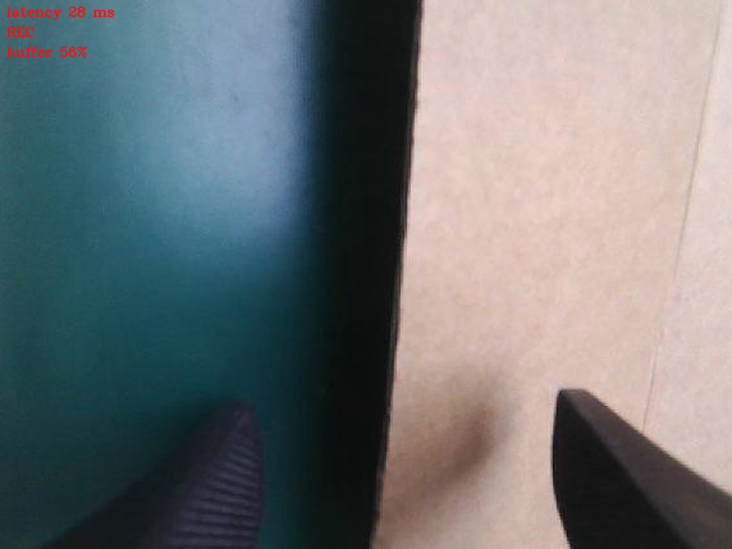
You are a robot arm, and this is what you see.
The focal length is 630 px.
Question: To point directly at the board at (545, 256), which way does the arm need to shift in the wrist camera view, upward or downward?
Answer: up

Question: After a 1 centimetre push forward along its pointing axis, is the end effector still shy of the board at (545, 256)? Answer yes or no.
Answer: yes

